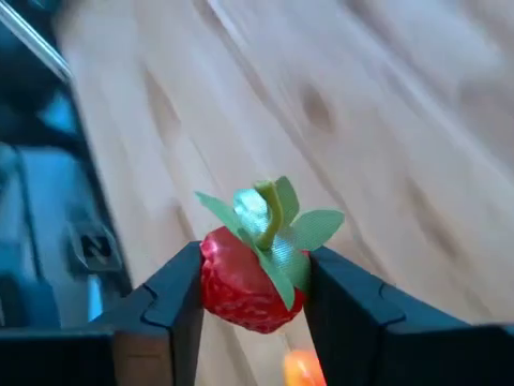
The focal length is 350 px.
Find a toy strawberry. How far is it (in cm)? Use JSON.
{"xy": [255, 255], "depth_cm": 9.5}
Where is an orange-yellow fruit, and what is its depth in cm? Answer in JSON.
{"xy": [303, 360], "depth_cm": 22.9}
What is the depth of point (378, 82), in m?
0.251
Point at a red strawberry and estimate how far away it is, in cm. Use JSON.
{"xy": [241, 298], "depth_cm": 8.9}
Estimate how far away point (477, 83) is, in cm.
21.6
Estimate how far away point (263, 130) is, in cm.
30.0
